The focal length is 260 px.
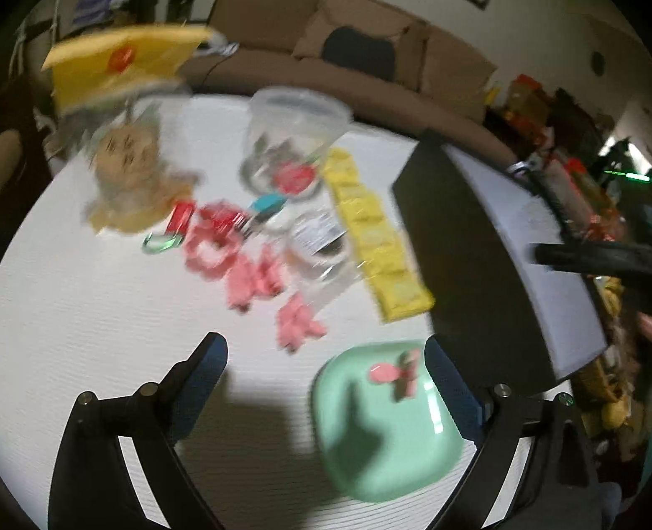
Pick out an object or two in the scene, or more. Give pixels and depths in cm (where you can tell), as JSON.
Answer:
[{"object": "brown sofa", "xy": [369, 48], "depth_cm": 93.1}, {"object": "mint green plate", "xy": [382, 446], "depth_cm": 16.5}, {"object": "dark container", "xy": [474, 266], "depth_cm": 20.1}, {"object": "white table", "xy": [97, 307]}, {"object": "small clear jar", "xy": [323, 240]}, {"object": "clear cup", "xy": [294, 127]}]

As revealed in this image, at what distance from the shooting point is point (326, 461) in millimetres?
149

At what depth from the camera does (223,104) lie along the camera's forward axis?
38.9 centimetres

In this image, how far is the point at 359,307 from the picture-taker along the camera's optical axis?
0.237m

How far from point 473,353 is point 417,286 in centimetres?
9.4

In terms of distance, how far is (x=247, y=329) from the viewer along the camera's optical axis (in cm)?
19.5

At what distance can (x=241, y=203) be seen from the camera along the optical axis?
10.76 inches

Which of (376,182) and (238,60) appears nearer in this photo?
(376,182)

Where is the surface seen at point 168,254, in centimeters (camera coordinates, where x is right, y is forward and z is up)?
(-14.7, 21.0, 1.0)

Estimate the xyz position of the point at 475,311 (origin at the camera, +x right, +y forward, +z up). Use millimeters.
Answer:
(128, 193, -40)

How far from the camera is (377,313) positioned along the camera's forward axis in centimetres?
23.8

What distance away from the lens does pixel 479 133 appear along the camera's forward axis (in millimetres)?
1059

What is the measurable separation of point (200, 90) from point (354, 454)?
104.6 centimetres

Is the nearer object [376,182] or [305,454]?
[305,454]

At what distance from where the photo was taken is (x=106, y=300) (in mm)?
163

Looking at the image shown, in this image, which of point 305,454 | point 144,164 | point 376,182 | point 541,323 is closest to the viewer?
point 541,323

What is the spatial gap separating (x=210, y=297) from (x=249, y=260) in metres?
0.046

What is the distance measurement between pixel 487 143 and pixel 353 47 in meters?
0.815
